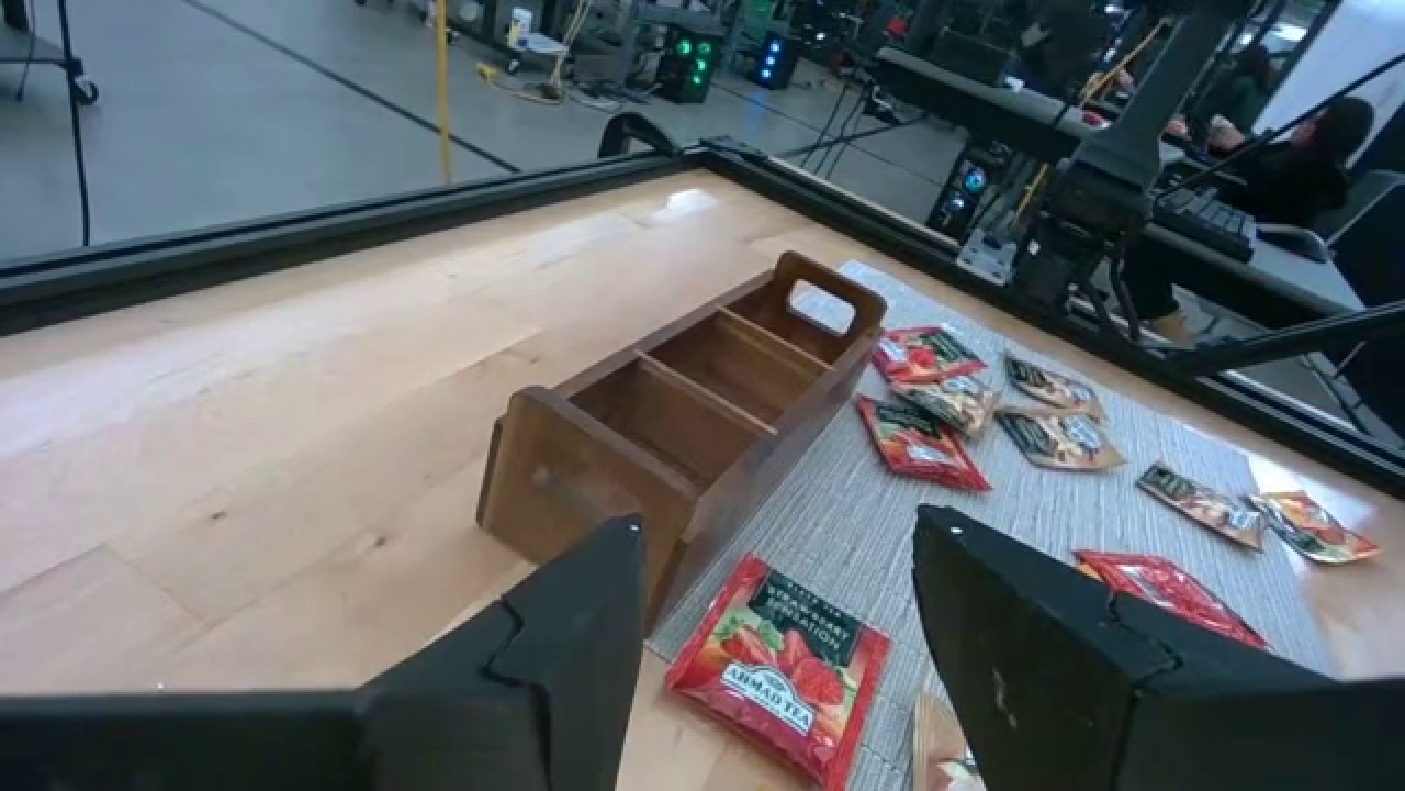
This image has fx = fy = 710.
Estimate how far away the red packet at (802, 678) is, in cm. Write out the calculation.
Actual size: about 6.5 cm
Edge pixels: (706, 616), (866, 720)
Apparent size = sqrt((866 - 706)^2 + (720 - 616)^2) = 191 px
Depth = focal length * actual size / apparent size = 710 * 6.5 / 191 = 24.2 cm
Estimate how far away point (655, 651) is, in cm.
24.1
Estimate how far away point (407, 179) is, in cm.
249.9
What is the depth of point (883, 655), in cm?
26.9
